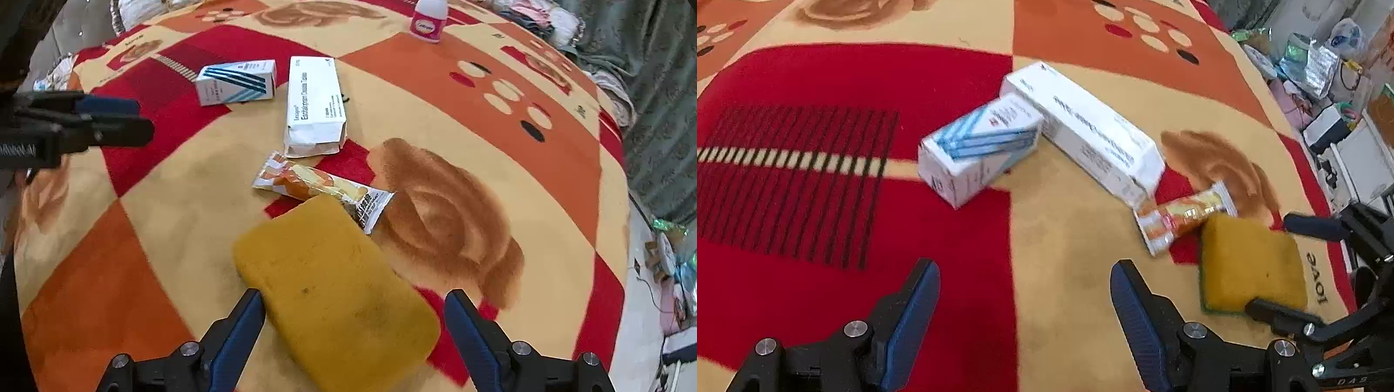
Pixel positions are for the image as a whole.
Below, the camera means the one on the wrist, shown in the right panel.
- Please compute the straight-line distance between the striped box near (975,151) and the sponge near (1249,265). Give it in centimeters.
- ~18.1 cm
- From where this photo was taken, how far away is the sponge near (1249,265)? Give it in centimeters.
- ~16.9 cm
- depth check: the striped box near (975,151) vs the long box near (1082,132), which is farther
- the long box
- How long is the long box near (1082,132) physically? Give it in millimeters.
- ~124 mm
